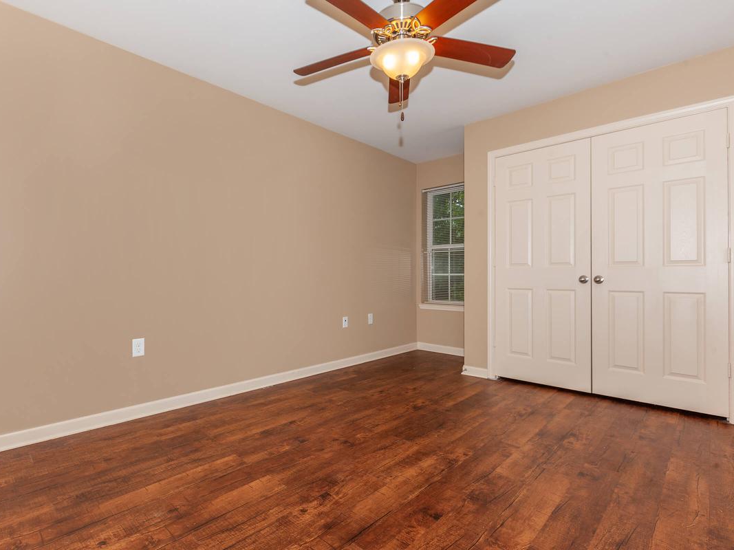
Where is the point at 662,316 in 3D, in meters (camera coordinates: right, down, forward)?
(2.18, 0.31, 2.97)

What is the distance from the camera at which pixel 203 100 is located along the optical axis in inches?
118

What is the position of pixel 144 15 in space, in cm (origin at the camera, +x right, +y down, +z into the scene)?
(-133, -154, 223)

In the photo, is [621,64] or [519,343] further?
[519,343]

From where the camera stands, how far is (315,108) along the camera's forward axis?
354cm

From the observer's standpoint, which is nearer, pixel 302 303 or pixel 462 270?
pixel 302 303

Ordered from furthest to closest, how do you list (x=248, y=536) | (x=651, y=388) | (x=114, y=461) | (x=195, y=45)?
(x=651, y=388) > (x=195, y=45) > (x=114, y=461) > (x=248, y=536)

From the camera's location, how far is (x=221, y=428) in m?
2.44

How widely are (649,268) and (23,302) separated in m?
4.21

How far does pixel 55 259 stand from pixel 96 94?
110 cm

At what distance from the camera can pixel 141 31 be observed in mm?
2378

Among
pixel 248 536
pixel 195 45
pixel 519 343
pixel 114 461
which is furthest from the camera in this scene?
pixel 519 343

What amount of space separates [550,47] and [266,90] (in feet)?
6.98

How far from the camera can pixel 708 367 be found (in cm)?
279

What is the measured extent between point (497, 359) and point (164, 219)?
3.14 meters

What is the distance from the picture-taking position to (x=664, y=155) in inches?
117

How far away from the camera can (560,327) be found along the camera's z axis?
11.2 ft

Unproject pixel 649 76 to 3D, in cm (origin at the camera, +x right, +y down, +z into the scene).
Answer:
(212, -150, 303)

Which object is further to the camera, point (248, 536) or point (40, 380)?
point (40, 380)

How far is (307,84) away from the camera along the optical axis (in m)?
3.02

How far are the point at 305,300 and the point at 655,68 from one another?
3.40 meters

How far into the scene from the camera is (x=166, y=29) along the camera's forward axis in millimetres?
2361

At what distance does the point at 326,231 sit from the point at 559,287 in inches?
88.5
